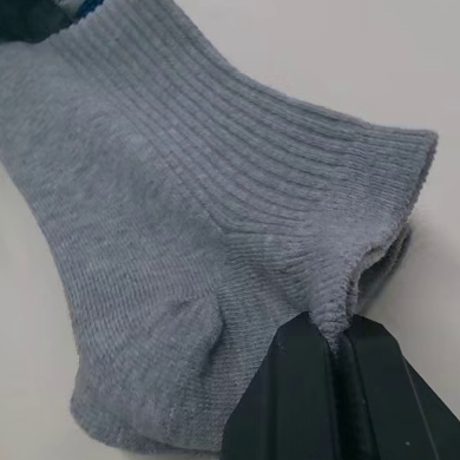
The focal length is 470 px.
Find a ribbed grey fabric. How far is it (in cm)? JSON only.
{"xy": [209, 205], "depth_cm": 11.6}
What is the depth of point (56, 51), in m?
0.156
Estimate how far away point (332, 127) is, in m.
0.112
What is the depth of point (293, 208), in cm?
11.0
